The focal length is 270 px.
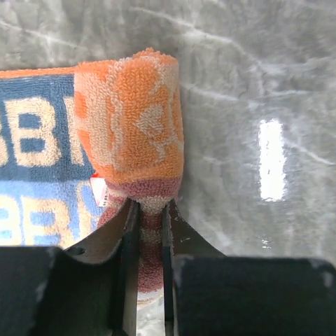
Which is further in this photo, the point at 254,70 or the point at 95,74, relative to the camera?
the point at 254,70

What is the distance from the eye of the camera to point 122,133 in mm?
121

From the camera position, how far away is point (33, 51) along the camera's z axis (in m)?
0.160

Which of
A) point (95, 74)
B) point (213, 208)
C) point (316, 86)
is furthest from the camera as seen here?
point (213, 208)

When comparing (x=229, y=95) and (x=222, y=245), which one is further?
(x=222, y=245)

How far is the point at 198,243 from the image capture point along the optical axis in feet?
0.277

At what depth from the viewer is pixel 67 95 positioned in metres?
0.159

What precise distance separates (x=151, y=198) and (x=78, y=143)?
0.211 ft

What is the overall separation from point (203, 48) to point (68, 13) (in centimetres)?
7.8

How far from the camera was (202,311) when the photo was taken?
0.030m

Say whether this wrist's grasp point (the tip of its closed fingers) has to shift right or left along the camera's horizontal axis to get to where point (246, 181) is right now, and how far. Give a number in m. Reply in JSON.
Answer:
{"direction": "right", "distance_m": 0.053}

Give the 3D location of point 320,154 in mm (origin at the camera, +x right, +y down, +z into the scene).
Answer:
(86, -8, 153)

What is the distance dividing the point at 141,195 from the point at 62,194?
71 mm

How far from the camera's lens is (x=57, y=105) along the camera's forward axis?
0.526ft

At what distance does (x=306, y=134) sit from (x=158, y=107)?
0.087m

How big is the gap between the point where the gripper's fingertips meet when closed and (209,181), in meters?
0.037

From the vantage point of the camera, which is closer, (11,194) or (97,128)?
(97,128)

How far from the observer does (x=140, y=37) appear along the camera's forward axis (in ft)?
0.496

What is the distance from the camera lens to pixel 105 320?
6.6cm

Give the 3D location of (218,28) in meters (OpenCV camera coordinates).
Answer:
(0.027, -0.074, 0.145)

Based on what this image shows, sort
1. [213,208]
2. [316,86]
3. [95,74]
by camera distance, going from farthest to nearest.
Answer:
1. [213,208]
2. [316,86]
3. [95,74]

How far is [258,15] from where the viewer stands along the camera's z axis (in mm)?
141

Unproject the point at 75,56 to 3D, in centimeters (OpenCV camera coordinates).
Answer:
(-5.3, -6.5, 15.8)

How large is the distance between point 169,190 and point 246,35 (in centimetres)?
9.1

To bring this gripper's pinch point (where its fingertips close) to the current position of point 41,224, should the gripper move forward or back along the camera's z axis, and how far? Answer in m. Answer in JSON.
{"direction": "forward", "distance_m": 0.032}

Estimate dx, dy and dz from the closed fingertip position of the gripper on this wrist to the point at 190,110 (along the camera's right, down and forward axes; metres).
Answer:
(0.020, -0.051, 0.008)

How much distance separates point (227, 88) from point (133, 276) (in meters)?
0.108
